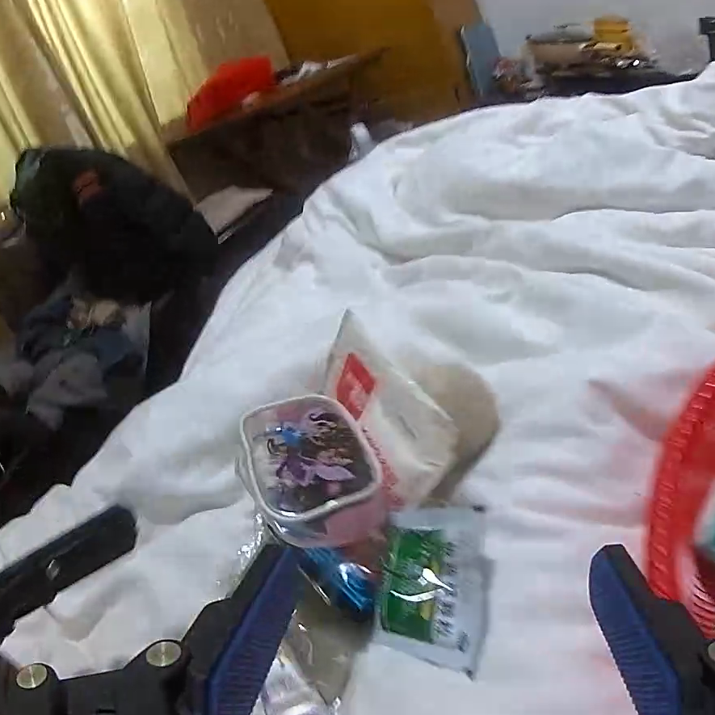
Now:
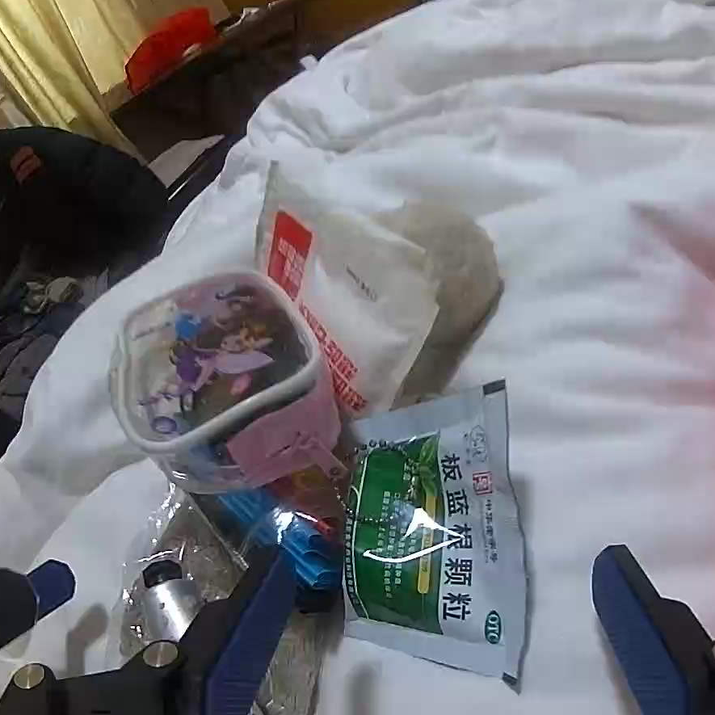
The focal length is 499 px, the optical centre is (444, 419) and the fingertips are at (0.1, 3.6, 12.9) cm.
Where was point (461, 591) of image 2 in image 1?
[446, 619]
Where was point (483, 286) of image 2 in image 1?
[485, 428]
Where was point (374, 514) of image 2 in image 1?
[401, 570]
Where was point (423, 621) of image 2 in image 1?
[422, 635]
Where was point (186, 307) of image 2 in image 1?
[288, 420]
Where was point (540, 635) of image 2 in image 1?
[491, 649]
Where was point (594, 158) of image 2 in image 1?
[581, 327]
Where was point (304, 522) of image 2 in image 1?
[361, 571]
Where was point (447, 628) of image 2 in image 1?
[436, 640]
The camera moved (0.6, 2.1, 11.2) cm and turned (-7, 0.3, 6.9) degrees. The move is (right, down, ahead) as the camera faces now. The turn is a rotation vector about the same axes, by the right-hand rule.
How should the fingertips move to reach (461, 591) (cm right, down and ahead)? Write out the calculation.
Same point in image 1: (446, 619)
Lens distortion: too large to triangulate
Depth ≈ 14.2 cm
Right of the camera ≈ 0.5 cm
Down from the camera ≈ 5.1 cm
From the fingertips = (right, down, depth) − fingertips = (0.5, 5.1, 14.2) − (0.1, 3.6, 12.9) = (0.4, 1.5, 1.3) cm
Between the fingers? maybe
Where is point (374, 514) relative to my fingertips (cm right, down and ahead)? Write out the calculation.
Same point in image 1: (401, 570)
Lens distortion: small
Without the rotation = (401, 570) rotated by (7, -0.3, -6.9) degrees = (414, 510)
Parallax in x = 414 − 374 = 40 px
Pixels from centre = 414 − 444 = -30 px
Depth = (focal length × move right − pixels from centre × move ahead) / parallax = (499 × 0.6 − (-30) × 11.2) / 40 = (299.4 − (-336)) / 40 = 635.4 / 40 = 15.9 cm
Right of the camera = (x − centre x) × depth / focal length = (374 − 444) × 15.9 / 499 = -2.2 cm
Down from the camera = (y − centre y) × depth / focal length = (514 − 419) × 15.9 / 499 = 3.0 cm
From the fingertips = (right, down, depth) − fingertips = (-2.2, 3.0, 15.9) − (0.1, 3.6, 12.9) = (-2.3, -0.6, 3.0) cm
Between the fingers? no
